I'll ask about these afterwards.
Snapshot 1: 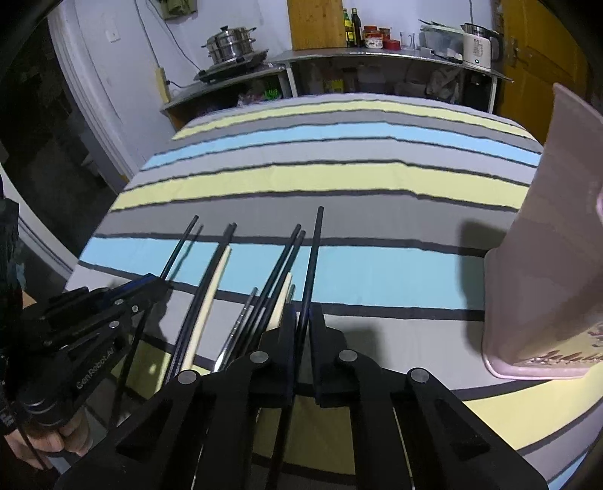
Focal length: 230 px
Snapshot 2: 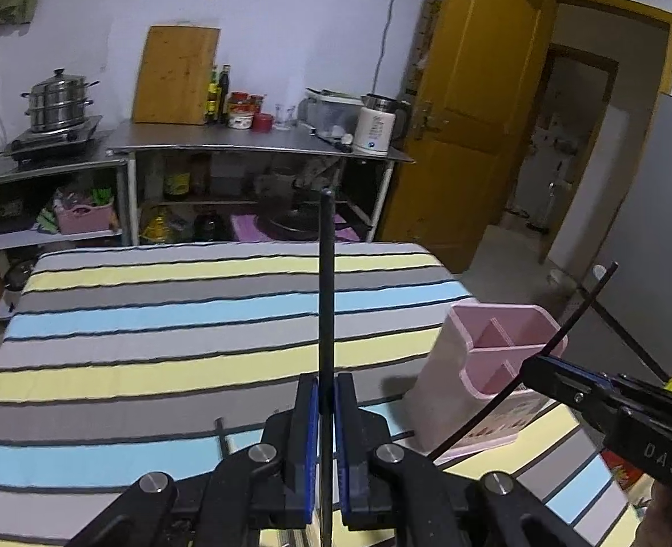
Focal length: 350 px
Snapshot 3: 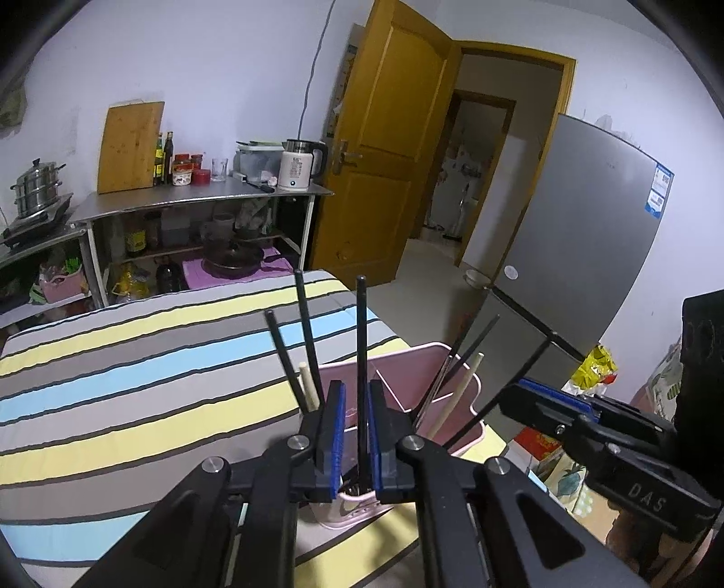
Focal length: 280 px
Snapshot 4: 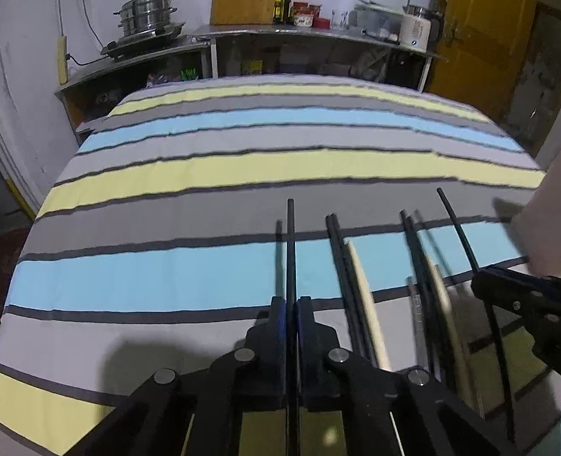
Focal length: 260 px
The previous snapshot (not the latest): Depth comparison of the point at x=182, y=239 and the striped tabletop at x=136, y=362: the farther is the point at x=182, y=239.
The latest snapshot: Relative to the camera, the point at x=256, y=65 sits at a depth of 116.6 cm.
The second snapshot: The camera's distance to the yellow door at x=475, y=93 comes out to 147.0 cm.
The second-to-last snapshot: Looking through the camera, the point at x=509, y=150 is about 211.0 cm away.
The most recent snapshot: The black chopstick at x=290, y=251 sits 15.4 cm from the camera.
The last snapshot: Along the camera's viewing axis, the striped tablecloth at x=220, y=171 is 21.7 cm out.
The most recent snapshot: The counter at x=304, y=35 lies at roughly 82.2 cm from the camera.
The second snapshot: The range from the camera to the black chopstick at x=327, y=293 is 10.4 cm.
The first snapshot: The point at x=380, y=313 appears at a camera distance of 13.3 cm.
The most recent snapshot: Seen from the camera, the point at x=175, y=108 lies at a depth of 30.9 cm.
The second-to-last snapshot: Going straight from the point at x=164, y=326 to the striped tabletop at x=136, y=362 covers 8.5 cm.
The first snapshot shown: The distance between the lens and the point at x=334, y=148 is 24.4 cm.
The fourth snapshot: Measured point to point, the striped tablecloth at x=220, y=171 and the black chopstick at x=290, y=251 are 10.6 cm apart.
